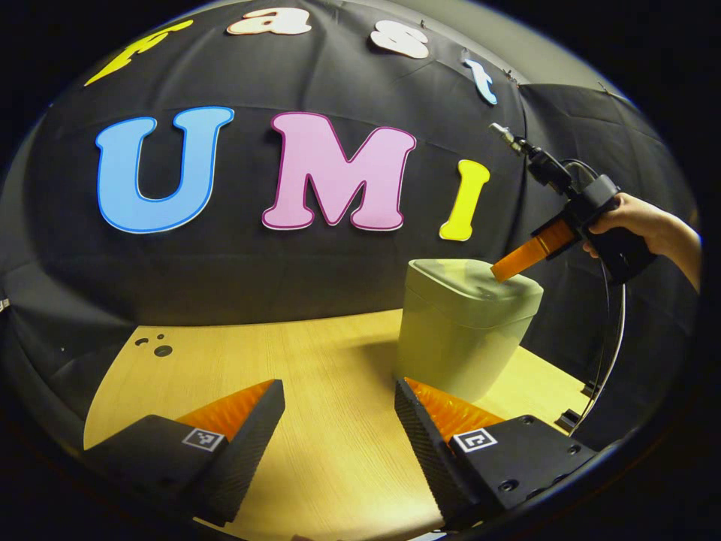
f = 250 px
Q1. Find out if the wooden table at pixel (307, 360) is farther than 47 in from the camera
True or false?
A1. false

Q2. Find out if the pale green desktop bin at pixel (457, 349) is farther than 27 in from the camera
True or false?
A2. false

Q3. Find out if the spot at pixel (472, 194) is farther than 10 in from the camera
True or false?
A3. true

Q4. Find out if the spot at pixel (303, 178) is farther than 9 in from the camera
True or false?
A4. true

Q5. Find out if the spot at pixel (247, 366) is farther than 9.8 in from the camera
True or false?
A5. true

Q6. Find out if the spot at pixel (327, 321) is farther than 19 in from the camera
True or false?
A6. true

